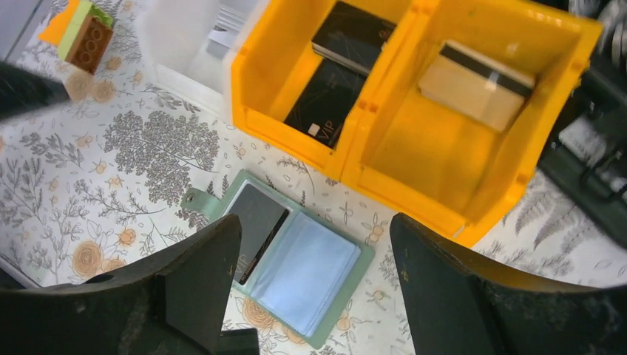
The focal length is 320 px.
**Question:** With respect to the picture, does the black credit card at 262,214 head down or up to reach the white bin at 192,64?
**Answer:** Up

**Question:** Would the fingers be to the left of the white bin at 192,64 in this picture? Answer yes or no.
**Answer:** No

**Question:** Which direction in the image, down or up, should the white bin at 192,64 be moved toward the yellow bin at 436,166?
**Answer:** Down

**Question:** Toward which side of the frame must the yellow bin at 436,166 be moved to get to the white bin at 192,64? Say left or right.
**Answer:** Left

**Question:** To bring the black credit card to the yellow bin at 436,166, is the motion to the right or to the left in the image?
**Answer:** Right

